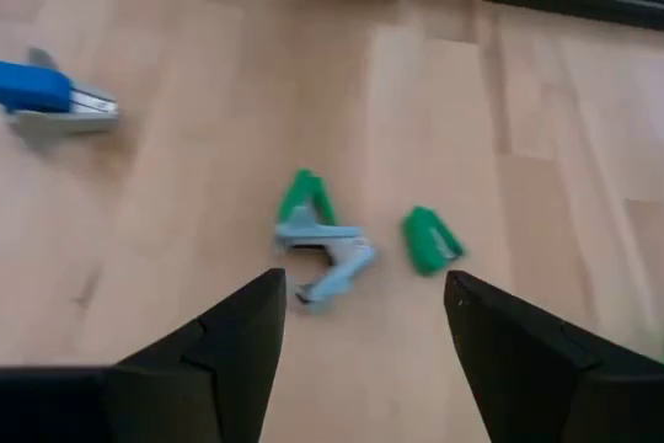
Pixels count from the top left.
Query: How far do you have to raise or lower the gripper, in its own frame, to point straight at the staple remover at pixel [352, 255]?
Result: 3.8 cm down
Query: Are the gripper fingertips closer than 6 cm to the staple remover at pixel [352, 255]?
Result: no
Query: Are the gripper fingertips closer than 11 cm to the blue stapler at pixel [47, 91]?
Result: no
